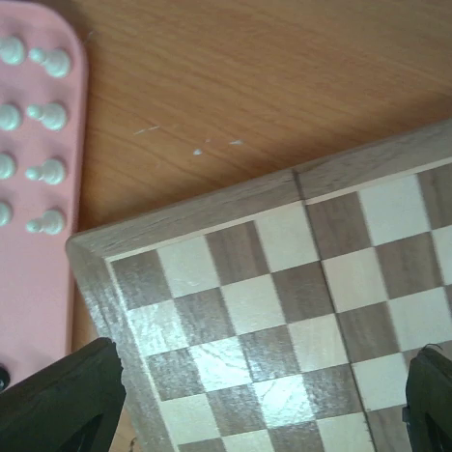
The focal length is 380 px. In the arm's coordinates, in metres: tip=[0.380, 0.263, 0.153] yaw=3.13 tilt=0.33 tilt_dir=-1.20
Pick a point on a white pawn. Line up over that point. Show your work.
White pawn: pixel (55, 60)
Spot straight below the gripper: (294, 264)
Offset right in the picture ≈ -0.145 m
Offset up in the picture ≈ 0.115 m
Picture right, in the arm's axes = (cos(yaw), sin(yaw)) = (cos(3.13), sin(3.13)) = (-1.000, 0.012)
Picture up, in the arm's axes = (-sin(yaw), cos(yaw)) = (-0.012, -1.000)
Move = offset right × picture right + offset up × picture up = -0.145 × (-1.000, 0.012) + 0.115 × (-0.012, -1.000) = (0.144, -0.117) m
Goal = tip + move = (0.380, 0.263) + (0.144, -0.117) = (0.524, 0.146) m
Distance to move = √(0.144² + (-0.117)²) = 0.186 m
Lined up before the move (within 0.02 m)? 0.186 ≥ 0.02, so no
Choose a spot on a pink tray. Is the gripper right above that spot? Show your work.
Pink tray: pixel (13, 277)
Spot straight below the gripper: (294, 264)
Offset right in the picture ≈ -0.193 m
Offset up in the picture ≈ -0.022 m
Picture right, in the arm's axes = (cos(yaw), sin(yaw)) = (cos(3.13), sin(3.13)) = (-1.000, 0.012)
Picture up, in the arm's axes = (-sin(yaw), cos(yaw)) = (-0.012, -1.000)
Move = offset right × picture right + offset up × picture up = -0.193 × (-1.000, 0.012) + (-0.022) × (-0.012, -1.000) = (0.193, 0.020) m
Goal = tip + move = (0.380, 0.263) + (0.193, 0.020) = (0.573, 0.283) m
Distance to move = √(0.193² + 0.020²) = 0.194 m
Lined up (within 0.02 m)? 0.194 ≥ 0.02, so no
